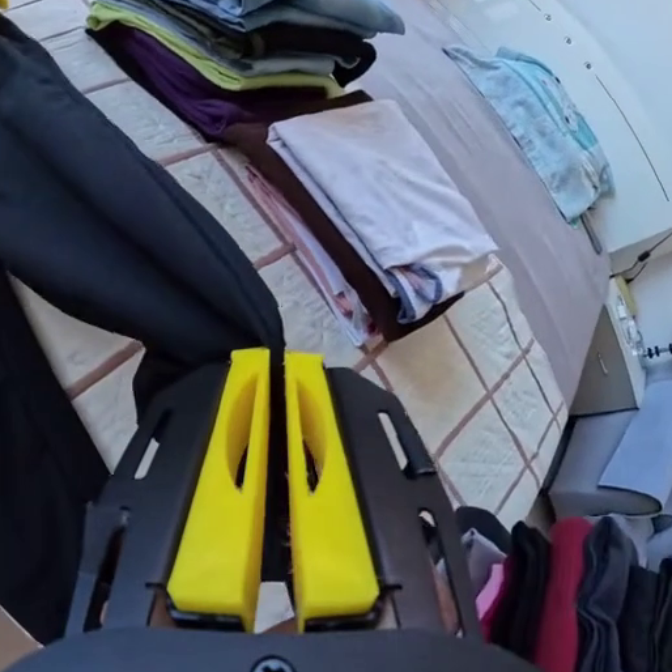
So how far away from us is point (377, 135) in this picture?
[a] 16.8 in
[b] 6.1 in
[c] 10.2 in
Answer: a
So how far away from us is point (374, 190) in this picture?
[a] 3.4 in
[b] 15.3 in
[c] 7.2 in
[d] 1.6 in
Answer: b
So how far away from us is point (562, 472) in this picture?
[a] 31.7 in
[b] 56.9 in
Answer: b
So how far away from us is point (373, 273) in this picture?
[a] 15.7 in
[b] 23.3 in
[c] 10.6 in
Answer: a
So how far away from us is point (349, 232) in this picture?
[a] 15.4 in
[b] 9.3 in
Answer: a
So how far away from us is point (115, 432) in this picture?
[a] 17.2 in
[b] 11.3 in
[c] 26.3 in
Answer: b
